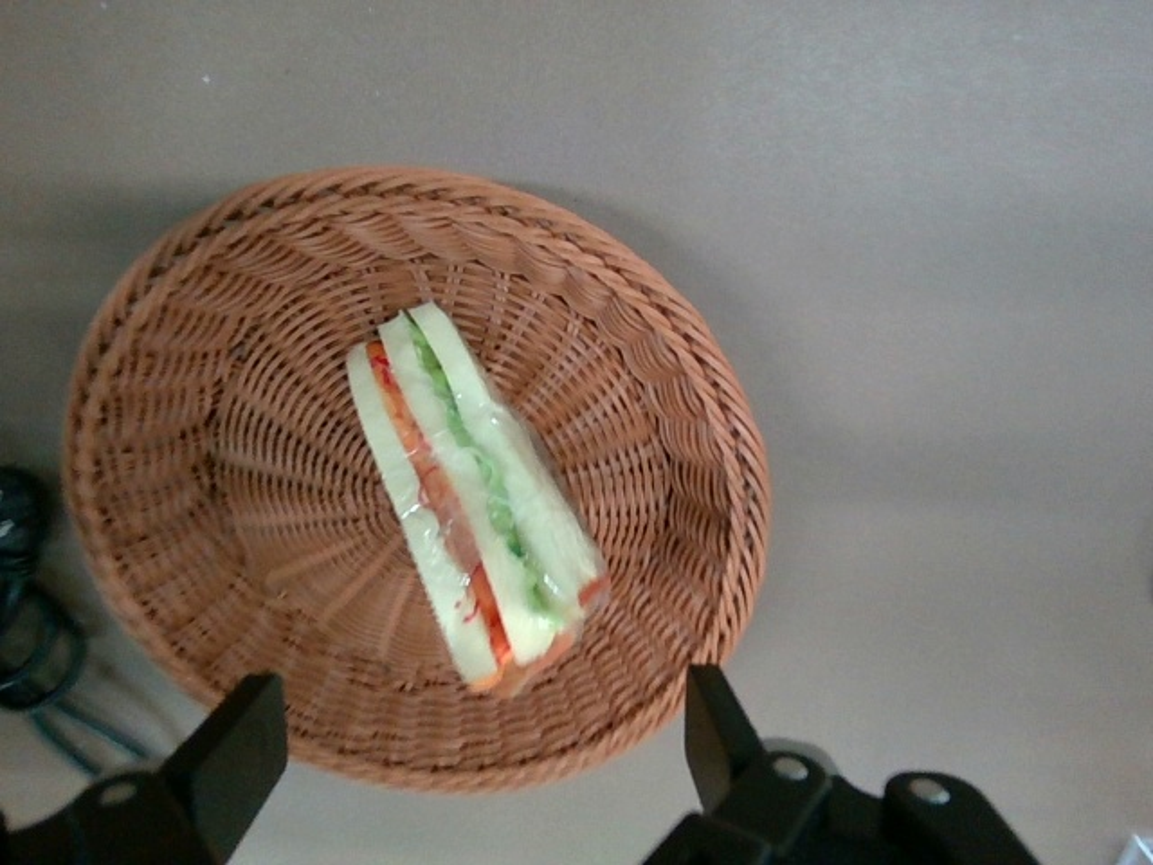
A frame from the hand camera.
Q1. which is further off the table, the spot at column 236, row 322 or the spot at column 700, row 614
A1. the spot at column 700, row 614

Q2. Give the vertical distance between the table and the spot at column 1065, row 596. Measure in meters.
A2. 0.000 m

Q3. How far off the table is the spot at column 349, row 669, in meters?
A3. 0.019 m

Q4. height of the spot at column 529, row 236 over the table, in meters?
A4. 0.057 m

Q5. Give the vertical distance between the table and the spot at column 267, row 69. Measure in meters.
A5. 0.000 m

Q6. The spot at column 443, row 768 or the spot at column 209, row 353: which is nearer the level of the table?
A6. the spot at column 209, row 353

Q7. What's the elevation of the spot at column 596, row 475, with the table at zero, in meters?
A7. 0.018 m

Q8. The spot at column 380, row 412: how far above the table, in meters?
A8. 0.061 m

